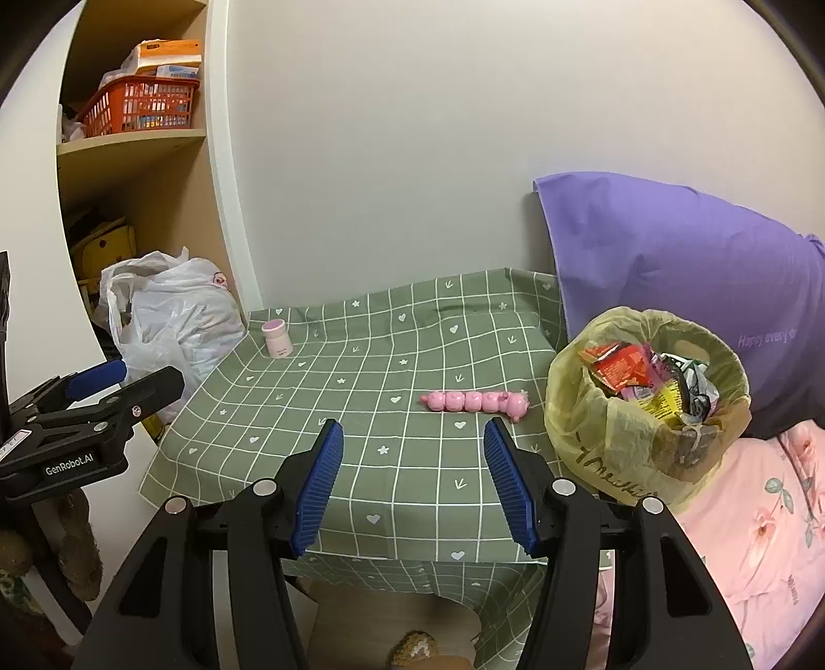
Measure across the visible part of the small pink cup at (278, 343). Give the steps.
Physical size ≈ 8.1 cm
Endpoints: (272, 319), (282, 358)
Apparent size = √((282 - 272)² + (358 - 319)²) = 40 px
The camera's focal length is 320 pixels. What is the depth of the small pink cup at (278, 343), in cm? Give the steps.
Depth = focal length · physical size / apparent size = 320 · 8.1 / 40 = 64.8 cm
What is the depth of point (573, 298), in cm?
46.5
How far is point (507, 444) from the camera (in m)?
0.101
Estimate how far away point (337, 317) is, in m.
0.647
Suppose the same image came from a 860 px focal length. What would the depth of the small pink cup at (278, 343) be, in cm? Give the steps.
Depth = focal length · physical size / apparent size = 860 · 8.1 / 40 = 174.2 cm
